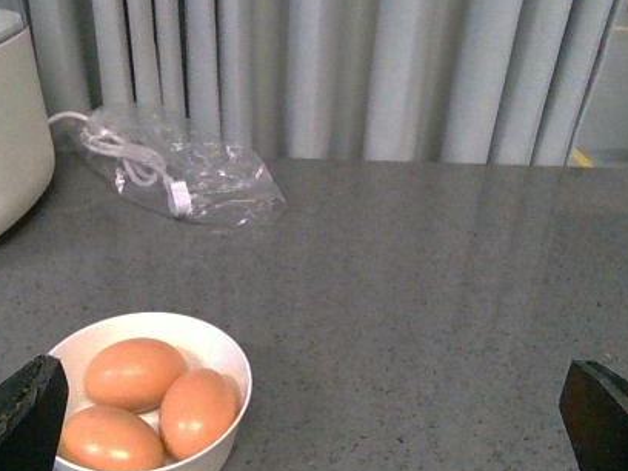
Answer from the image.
Is the spot at pixel [354, 187] nearer the camera than the spot at pixel [154, 237] is? Yes or no? Answer: no
Measure the spot at pixel [322, 203] to the spot at pixel [14, 122], straight line. A rough figure will do. Write numbers in words. Answer: two hundred ninety-two millimetres
Compute the depth of the spot at pixel [170, 162] in camera coordinates. A rough figure will do. Write numbers in words. Answer: five hundred eighty-two millimetres
Please tell me the depth of the spot at pixel [39, 190] as seen from the camera. A rough figure will do. Write numbers in words. Answer: five hundred forty millimetres
Measure the spot at pixel [354, 187] to the spot at pixel [170, 162], straight line. A rough figure will do. Write numbers in words. Answer: one hundred ninety-three millimetres
Compute the depth of the spot at pixel [322, 203] in camera coordinates. A rough figure will do. Write numbers in words. Answer: six hundred twelve millimetres
